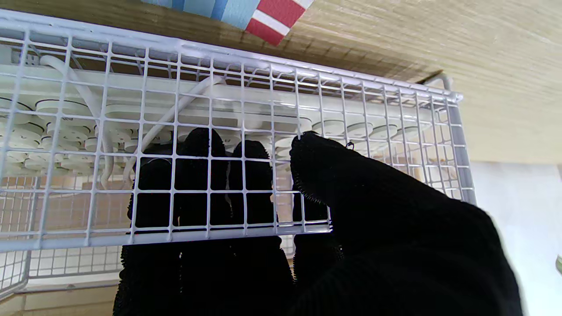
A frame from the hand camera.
does the spot at [534, 276] sit further than 200 mm away from the lens
Write 1 for yes and 0 for no.
1
Depth reading at the spot at [485, 22] in mm?
Its depth is about 126 mm.
Give me the depth of the spot at [503, 173]. In mm, please.
It's 546 mm away.
Tell me how far it is between the spot at [528, 259] and the spot at [435, 53]. In mm, please.
Looks like 616 mm.
depth of the spot at [528, 259]
In mm, please.
Roughly 492 mm from the viewpoint.
Let me know the depth of the spot at [367, 36]. In mm, please.
135 mm, roughly.
Depth reading at the spot at [435, 53] in mm?
Approximately 152 mm.
